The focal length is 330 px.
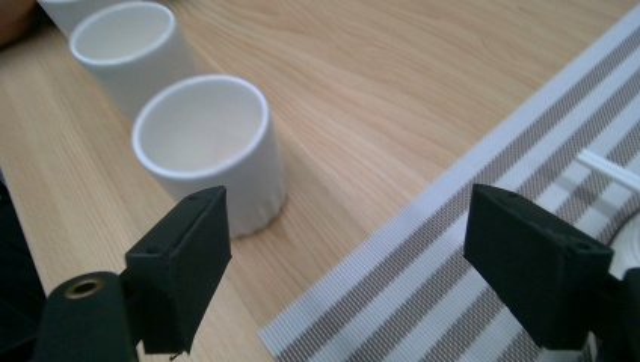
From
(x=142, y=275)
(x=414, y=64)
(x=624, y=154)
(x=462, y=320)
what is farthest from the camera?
(x=414, y=64)

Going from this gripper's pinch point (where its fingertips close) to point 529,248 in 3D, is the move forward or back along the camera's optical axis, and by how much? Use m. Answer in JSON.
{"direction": "back", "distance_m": 0.040}

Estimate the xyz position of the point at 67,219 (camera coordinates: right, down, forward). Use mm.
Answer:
(-159, 25, 206)

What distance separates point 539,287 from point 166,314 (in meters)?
0.078

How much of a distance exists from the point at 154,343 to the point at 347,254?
127 mm

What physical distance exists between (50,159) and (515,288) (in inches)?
11.34

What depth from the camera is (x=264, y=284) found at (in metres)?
0.177

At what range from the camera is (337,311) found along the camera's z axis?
0.549 ft

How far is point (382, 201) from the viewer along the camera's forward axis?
0.655 ft

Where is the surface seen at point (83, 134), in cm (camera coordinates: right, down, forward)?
(-17.7, -3.4, 24.4)

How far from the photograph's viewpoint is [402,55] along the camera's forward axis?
0.271m

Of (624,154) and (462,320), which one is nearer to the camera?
(462,320)

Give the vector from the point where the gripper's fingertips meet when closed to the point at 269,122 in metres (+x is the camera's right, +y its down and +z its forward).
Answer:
(-0.033, -0.034, 0.044)

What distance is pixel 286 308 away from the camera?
0.558 ft

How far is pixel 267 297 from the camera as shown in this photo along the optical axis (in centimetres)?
17.3

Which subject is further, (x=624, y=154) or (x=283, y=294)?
(x=624, y=154)

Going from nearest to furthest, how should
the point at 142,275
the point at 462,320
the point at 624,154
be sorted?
the point at 142,275 < the point at 462,320 < the point at 624,154

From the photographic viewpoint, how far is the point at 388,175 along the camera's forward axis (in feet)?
0.687

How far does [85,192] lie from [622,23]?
43.7cm

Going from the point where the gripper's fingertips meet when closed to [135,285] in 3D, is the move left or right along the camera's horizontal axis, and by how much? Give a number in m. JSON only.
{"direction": "left", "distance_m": 0.046}

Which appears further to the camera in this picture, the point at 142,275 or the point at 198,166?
the point at 198,166

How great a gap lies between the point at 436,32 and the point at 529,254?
10.32 inches

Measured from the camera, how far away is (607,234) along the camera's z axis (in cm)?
18.0

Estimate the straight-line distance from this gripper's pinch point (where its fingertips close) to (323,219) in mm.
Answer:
85

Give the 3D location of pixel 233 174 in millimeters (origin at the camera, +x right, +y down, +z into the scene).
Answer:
(-38, -3, 146)

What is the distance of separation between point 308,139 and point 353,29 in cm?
13.1

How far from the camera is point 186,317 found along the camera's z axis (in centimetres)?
6.9
